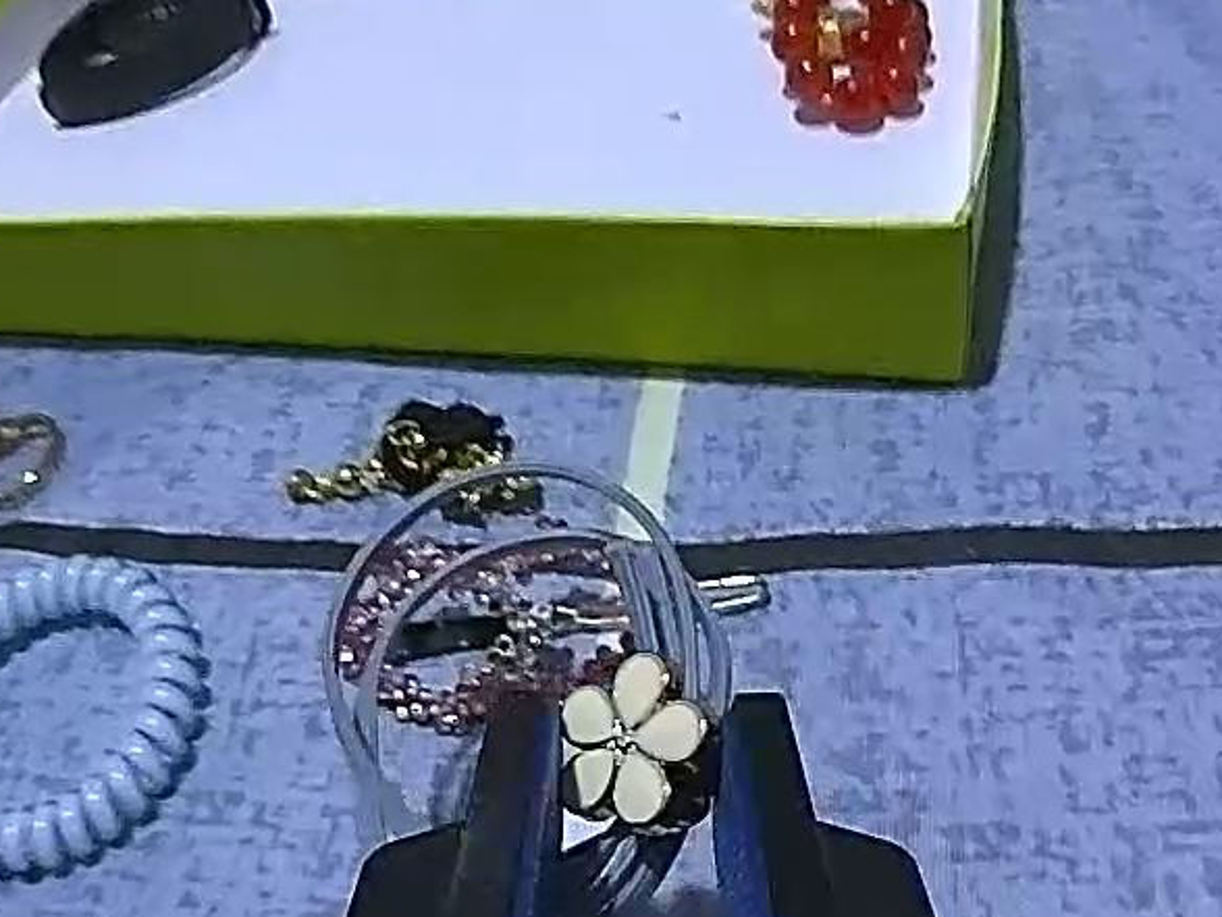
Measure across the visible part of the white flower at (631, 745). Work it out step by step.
Physical size ~ 1.5 cm
Endpoints: (620, 820), (646, 653)
Size in pixels = sqrt((646 - 620)**2 + (820 - 653)**2) = 169 px
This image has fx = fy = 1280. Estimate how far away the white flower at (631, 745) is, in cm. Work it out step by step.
Distance from the camera = focal length * physical size / size in pixels = 1280 * 1.5 / 169 = 11.4 cm
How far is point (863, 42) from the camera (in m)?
0.250
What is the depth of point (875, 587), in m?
0.175
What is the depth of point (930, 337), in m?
0.194
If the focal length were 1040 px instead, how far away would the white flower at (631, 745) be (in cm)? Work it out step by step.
Distance from the camera = focal length * physical size / size in pixels = 1040 * 1.5 / 169 = 9.2 cm
